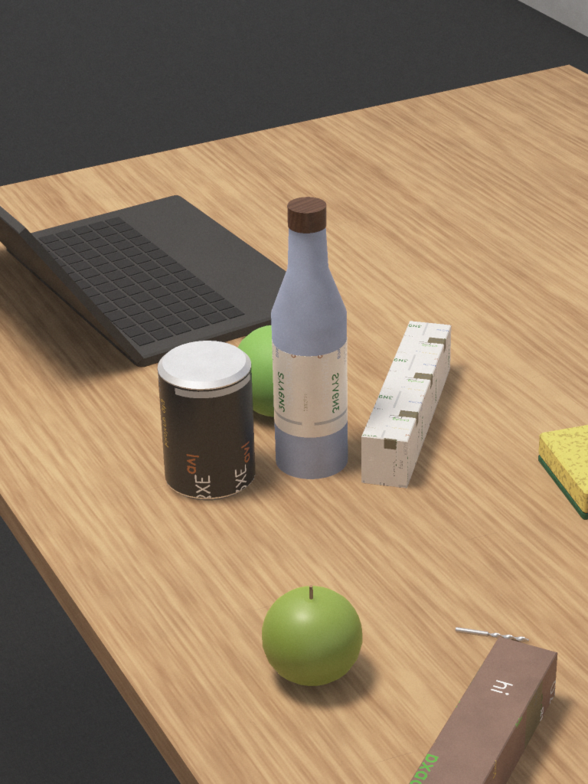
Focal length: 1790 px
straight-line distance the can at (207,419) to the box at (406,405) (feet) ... 0.6
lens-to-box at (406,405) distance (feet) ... 4.8
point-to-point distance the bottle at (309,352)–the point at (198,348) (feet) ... 0.3
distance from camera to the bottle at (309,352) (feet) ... 4.6
